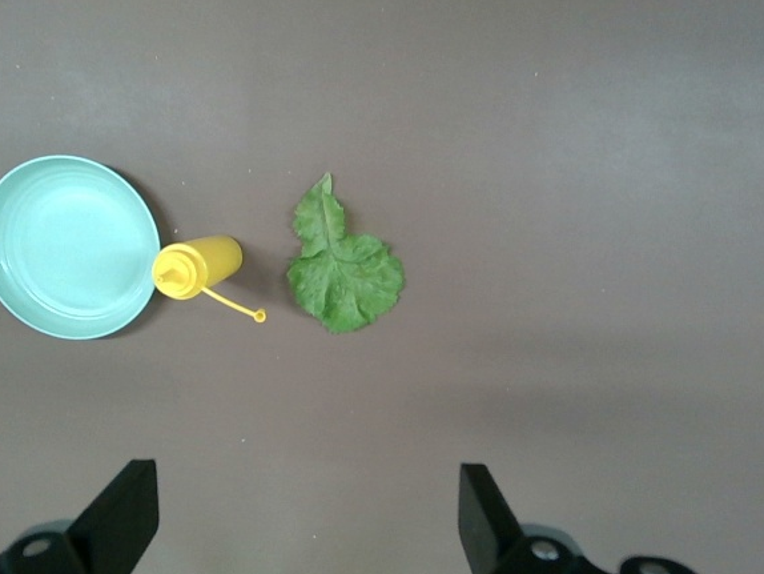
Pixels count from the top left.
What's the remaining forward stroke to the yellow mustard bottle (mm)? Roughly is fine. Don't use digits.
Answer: two hundred seventy-one millimetres
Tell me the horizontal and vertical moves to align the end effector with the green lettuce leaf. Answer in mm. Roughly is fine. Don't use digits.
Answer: right thirteen millimetres, up thirty-eight millimetres
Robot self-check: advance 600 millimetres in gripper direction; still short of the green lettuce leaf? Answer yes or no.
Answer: no
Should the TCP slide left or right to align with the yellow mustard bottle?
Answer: left
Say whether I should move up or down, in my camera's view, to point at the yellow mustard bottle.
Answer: up
